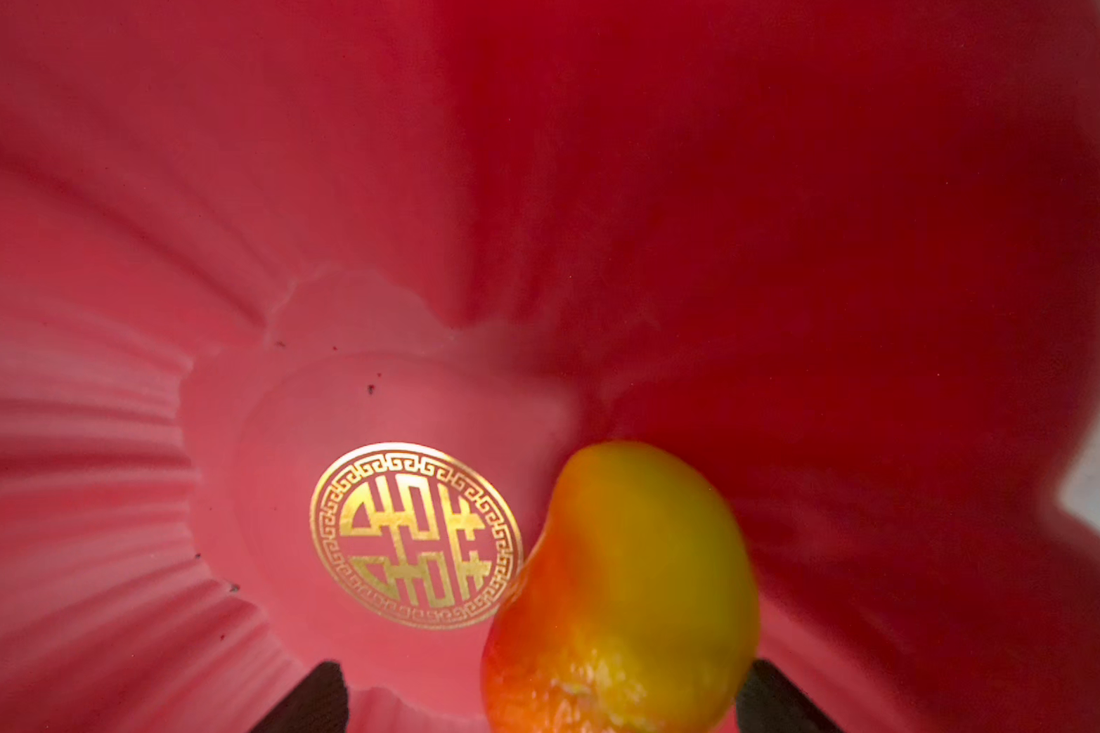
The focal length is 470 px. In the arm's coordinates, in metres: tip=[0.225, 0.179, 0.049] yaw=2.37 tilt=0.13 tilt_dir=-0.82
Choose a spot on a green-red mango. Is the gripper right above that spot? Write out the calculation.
Green-red mango: pixel (618, 592)
Going straight down, the gripper lands at: (547, 680)
Gap right in the picture ≈ 0.012 m
Gap up in the picture ≈ 0.026 m
Picture right, in the arm's axes = (cos(yaw), sin(yaw)) = (cos(2.37), sin(2.37)) = (-0.717, 0.697)
Picture up, in the arm's axes = (-sin(yaw), cos(yaw)) = (-0.697, -0.717)
Move = gap right × picture right + gap up × picture up = 0.012 × (-0.717, 0.697) + 0.026 × (-0.697, -0.717) = (-0.027, -0.010) m
New position = tip + move = (0.225, 0.179) + (-0.027, -0.010) = (0.198, 0.169) m
Length of the move = √((-0.027)² + (-0.010)²) = 0.029 m
Lined up (within 0.02 m)? 0.029 ≥ 0.02, so no
